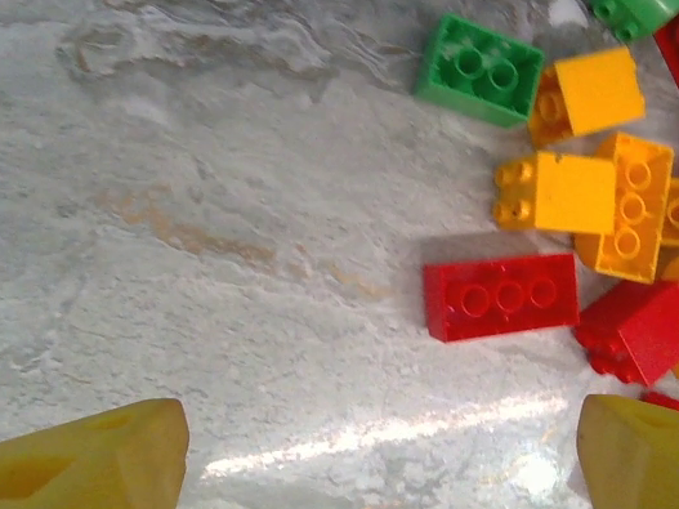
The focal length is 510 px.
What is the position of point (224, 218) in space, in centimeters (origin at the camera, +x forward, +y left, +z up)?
(20.9, 4.6, 1.5)

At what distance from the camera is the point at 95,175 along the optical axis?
0.655ft

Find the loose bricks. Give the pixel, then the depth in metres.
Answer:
(625, 209), 0.225 metres

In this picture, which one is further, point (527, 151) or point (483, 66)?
point (527, 151)

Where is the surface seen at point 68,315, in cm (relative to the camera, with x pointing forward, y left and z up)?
(19.9, 10.2, -2.3)

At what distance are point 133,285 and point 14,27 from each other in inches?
4.18

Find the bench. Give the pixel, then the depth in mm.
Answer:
(213, 183), 208 mm

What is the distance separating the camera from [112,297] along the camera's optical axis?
202mm

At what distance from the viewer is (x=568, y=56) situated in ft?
0.777

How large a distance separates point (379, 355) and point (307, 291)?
4.2cm

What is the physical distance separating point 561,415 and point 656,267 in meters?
0.089

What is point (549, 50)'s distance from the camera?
23.5cm

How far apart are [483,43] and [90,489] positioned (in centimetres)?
20.8

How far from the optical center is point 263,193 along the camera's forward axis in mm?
211

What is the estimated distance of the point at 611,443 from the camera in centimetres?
7.9

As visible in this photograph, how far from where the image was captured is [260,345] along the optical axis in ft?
0.696

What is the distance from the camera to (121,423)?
8.2cm

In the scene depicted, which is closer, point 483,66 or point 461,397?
point 483,66
